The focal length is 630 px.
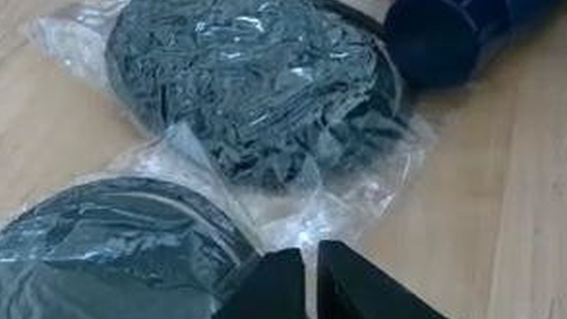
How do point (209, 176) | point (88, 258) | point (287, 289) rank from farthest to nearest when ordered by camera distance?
point (209, 176) > point (88, 258) > point (287, 289)

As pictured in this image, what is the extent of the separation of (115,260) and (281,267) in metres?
0.060

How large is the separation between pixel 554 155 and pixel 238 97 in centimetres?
8.6

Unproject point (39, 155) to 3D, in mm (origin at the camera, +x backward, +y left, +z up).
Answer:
(-177, 71, 1)

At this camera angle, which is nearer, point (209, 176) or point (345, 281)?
point (345, 281)

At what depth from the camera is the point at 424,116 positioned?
176mm

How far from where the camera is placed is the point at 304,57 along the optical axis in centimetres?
18.7

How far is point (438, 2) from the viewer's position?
16.6 cm

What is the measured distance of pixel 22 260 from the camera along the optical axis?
0.468ft

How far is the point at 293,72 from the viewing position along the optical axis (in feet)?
0.603

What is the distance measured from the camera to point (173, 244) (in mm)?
142

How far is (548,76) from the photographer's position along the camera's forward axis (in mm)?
182

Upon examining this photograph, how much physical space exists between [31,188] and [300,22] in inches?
3.71

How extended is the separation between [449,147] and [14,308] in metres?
0.115

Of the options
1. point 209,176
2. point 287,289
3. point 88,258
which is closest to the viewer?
point 287,289

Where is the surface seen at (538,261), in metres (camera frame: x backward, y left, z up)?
(-0.149, -0.059, -0.024)

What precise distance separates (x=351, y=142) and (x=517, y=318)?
5.9cm

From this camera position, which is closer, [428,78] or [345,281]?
[345,281]

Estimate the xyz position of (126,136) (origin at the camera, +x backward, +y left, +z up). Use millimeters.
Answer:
(-179, 45, 7)

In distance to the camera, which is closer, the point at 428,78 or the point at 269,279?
the point at 269,279

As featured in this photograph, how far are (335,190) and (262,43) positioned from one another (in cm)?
5.5

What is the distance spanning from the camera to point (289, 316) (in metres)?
0.077

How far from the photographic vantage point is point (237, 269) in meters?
0.139
